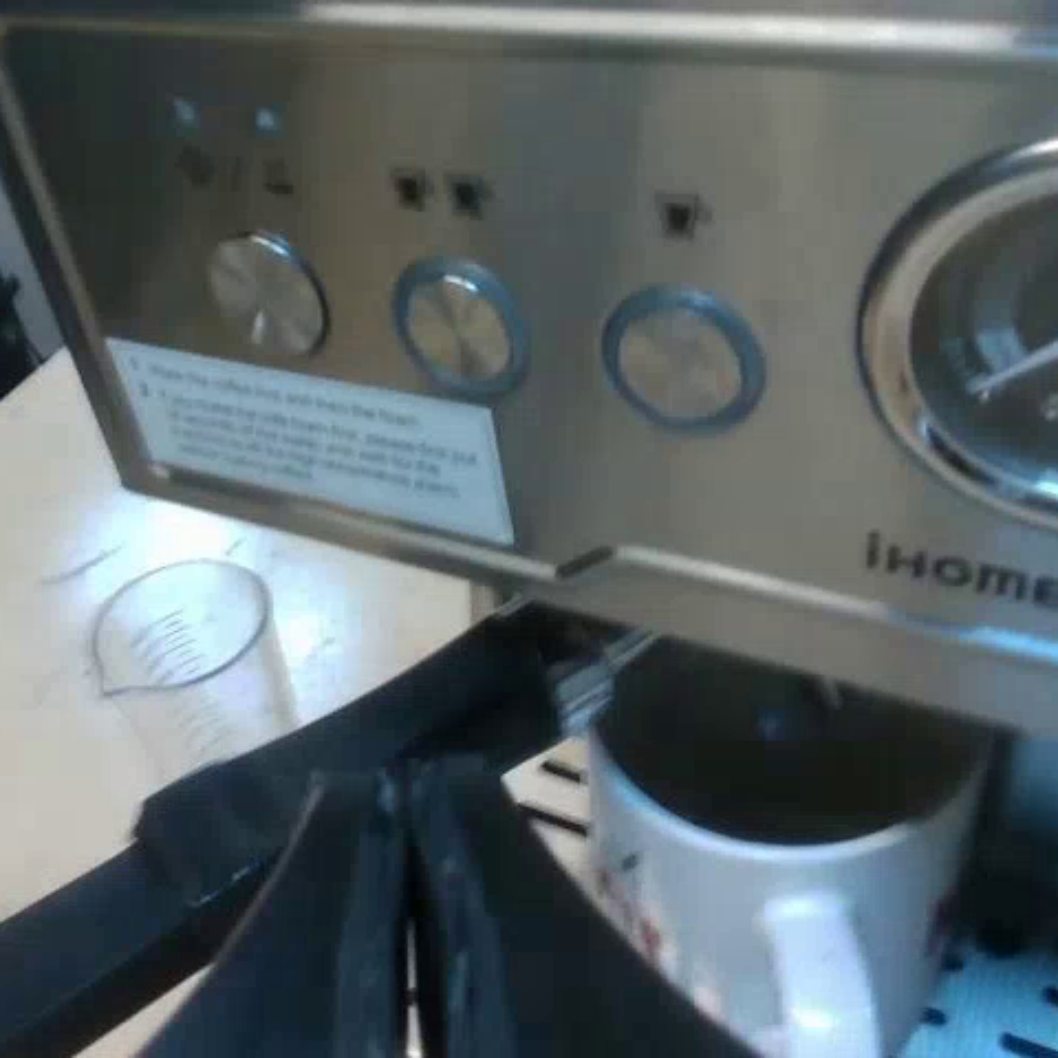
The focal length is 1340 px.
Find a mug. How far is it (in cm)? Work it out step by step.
Pixel: (752, 882)
Edges: (594, 813), (947, 910)
Span in the image = √((947 − 594)² + (910 − 813)²) = 366 px
True span ≈ 7.3 cm
Depth = focal length × true span ÷ span in the image = 1340 × 7.3 ÷ 366 = 26.7 cm
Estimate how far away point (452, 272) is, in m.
0.170
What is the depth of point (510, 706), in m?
0.229
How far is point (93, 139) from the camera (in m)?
0.187
